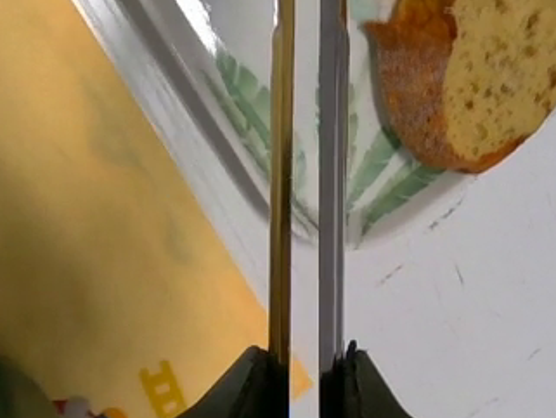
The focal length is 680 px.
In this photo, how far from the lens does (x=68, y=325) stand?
0.250 meters

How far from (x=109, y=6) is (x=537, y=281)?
9.36 inches

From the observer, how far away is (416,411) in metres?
0.326

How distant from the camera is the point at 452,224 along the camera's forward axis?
12.12 inches

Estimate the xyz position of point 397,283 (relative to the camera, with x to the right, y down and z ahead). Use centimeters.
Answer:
(5.4, 3.4, 30.4)

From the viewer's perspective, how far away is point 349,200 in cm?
27.9

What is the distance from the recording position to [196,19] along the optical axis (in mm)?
240

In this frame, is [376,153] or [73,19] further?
[376,153]

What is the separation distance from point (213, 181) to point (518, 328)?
18.4 centimetres

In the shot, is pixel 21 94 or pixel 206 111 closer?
pixel 21 94

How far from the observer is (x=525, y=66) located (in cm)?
26.0

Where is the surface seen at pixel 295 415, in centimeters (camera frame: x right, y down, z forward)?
(0.8, 9.2, 29.6)

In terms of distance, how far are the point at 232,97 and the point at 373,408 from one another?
0.548ft

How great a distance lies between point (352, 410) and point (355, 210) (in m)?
0.180

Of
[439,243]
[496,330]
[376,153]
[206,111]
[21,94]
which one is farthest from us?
[496,330]

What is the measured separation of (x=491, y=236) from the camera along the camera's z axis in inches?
12.53

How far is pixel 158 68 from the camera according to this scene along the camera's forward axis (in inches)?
9.58

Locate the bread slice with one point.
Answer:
(492, 26)
